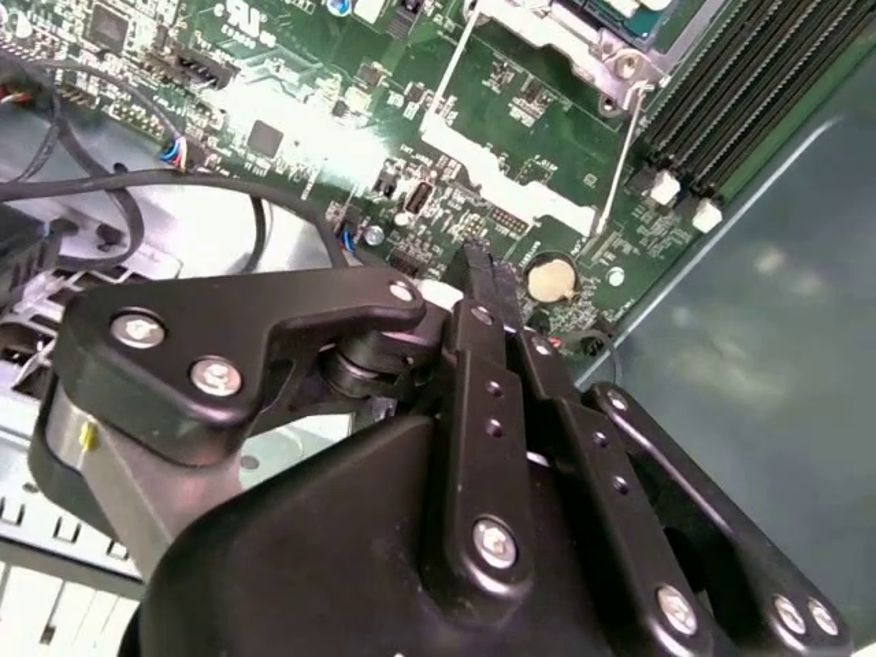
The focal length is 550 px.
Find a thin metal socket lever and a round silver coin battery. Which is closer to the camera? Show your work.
Thin metal socket lever: pixel (623, 156), depth ≈ 19.4 cm
Round silver coin battery: pixel (550, 278), depth ≈ 22.0 cm
Depths: 19.4 < 22.0
Answer: thin metal socket lever
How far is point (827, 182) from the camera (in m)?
0.173
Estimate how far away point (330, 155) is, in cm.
20.0
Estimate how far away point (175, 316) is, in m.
0.076
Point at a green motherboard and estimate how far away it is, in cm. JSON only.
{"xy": [344, 111], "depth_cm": 19.1}
